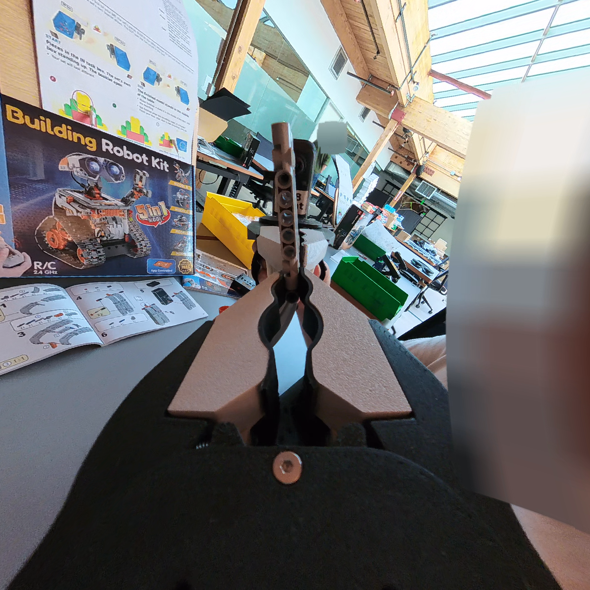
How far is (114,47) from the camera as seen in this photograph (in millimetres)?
416

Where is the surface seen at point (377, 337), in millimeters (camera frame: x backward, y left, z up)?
(-87, -29, -15)

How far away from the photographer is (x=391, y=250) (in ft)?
5.804

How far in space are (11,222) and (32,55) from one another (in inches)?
9.60

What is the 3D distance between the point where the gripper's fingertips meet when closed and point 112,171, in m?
0.418

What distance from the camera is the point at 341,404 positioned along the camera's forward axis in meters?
0.066

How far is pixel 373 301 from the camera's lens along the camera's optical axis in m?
0.928

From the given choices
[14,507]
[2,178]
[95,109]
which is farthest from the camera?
[95,109]

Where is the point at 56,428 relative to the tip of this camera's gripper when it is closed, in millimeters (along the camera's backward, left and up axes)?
(-102, 246, -152)

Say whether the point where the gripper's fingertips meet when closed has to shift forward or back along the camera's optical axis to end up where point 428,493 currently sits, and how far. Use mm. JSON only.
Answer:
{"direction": "back", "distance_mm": 106}

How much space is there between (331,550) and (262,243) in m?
0.191

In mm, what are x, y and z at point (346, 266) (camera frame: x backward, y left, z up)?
(-960, -198, 111)

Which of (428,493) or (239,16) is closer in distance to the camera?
(428,493)

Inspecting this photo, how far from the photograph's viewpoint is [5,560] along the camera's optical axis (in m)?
0.185

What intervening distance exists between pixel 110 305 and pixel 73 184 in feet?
0.599

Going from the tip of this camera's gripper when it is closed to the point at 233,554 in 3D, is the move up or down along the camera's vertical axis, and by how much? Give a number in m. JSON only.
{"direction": "down", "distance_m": 0.056}

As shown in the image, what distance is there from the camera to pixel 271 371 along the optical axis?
7.5cm

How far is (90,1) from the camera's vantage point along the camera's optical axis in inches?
14.79

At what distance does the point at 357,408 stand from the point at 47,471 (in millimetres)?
325

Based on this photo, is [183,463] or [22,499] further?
[22,499]

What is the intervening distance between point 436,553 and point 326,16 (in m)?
6.751

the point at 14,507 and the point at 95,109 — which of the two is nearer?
the point at 14,507

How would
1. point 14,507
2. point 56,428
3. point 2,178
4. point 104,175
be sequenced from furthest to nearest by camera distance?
1. point 104,175
2. point 2,178
3. point 56,428
4. point 14,507

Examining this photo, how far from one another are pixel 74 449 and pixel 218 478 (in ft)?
1.029

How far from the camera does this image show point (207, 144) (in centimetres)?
205.9

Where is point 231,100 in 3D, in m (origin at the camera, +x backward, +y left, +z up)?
(-1.653, 0.424, 1.302)

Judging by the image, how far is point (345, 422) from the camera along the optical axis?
0.067m
